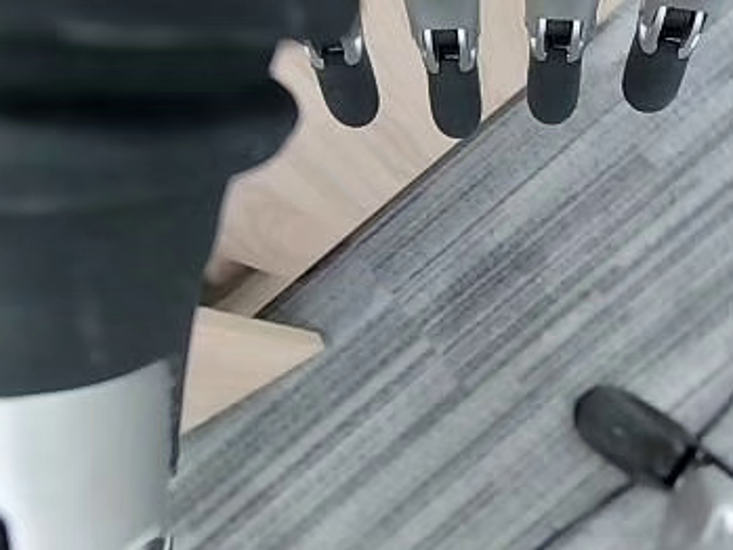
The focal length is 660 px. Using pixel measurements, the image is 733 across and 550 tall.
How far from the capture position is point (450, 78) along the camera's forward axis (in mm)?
179

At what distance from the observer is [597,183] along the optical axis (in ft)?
2.058

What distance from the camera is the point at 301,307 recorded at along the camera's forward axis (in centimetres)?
68.5

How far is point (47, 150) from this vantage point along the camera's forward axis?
5.3 centimetres

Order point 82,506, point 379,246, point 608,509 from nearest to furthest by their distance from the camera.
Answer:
point 82,506
point 608,509
point 379,246

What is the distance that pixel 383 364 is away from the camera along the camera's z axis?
2.156 ft

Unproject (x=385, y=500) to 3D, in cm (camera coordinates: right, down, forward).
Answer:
(1.8, 21.6, 64.2)

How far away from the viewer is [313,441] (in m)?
0.665

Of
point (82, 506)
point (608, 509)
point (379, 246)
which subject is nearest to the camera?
point (82, 506)

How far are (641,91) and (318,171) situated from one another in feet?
1.213

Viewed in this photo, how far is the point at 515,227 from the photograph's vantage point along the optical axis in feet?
2.104

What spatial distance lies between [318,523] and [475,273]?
0.287m

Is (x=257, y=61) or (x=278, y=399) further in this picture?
(x=278, y=399)

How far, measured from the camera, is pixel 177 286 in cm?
7.1

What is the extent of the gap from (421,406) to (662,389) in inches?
8.89

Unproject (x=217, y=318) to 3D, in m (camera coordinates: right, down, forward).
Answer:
(-0.107, 0.031, 0.493)

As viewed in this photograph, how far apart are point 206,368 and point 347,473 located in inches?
7.83

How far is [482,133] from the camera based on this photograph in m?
0.660

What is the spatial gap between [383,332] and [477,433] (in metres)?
0.134

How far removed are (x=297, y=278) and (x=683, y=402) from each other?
391 millimetres

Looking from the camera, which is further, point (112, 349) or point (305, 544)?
point (305, 544)

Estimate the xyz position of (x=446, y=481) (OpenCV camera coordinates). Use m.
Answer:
(0.076, 0.196, 0.629)

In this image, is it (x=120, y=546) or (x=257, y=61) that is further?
(x=120, y=546)
